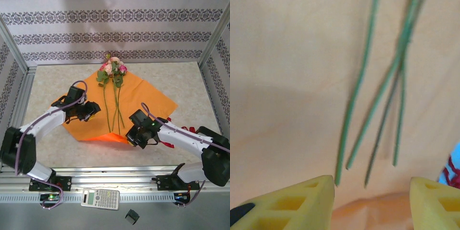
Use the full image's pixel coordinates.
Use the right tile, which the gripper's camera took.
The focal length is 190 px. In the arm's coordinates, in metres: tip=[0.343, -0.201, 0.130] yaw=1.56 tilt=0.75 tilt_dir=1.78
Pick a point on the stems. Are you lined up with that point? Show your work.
Stems: pixel (378, 96)
Going straight down, the gripper lands at: (291, 127)
Gap right in the picture: about 0.106 m
Gap up in the picture: about 0.016 m
Picture right, in the arm's axes = (cos(yaw), sin(yaw)) = (cos(1.56), sin(1.56)) = (0.011, 1.000)
Picture up, in the arm's axes = (-sin(yaw), cos(yaw)) = (-1.000, 0.011)
Move = gap right * picture right + gap up * picture up = 0.106 * (0.011, 1.000) + 0.016 * (-1.000, 0.011) = (-0.015, 0.106) m
New position = tip + move = (0.343, -0.201) + (-0.015, 0.106) = (0.328, -0.095) m
Distance to move = sqrt((-0.015)^2 + 0.106^2) = 0.107 m
Lined up (within 0.02 m)? 0.107 >= 0.02, so no
